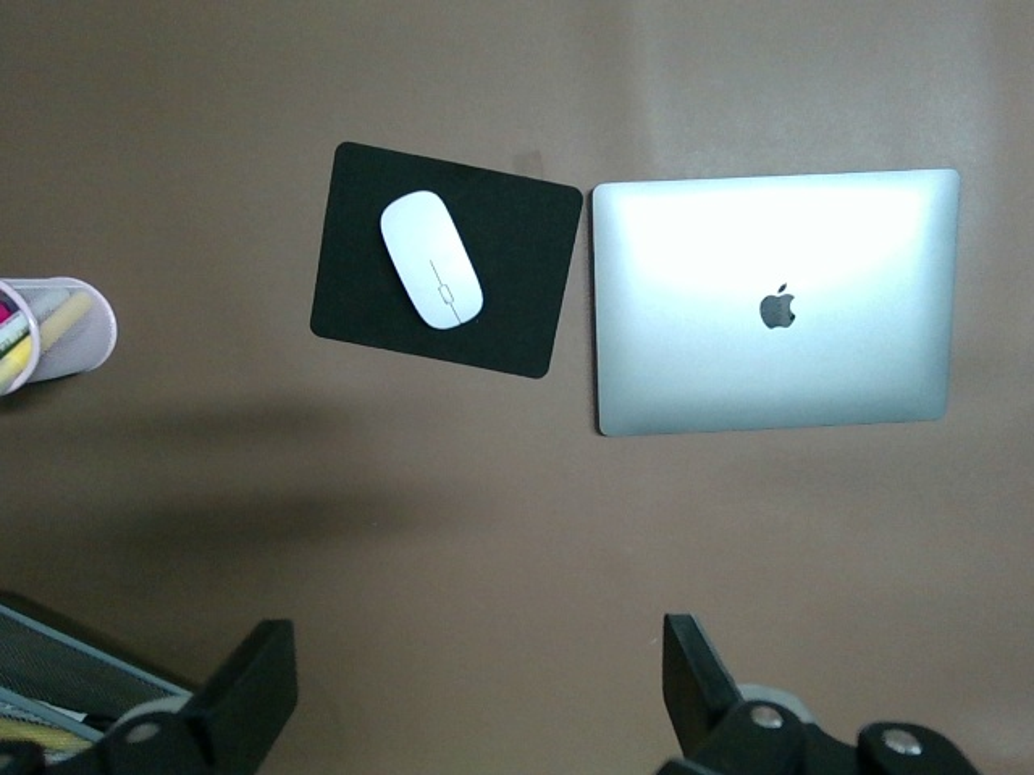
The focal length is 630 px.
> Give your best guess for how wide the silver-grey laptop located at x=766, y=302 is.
0.210 m
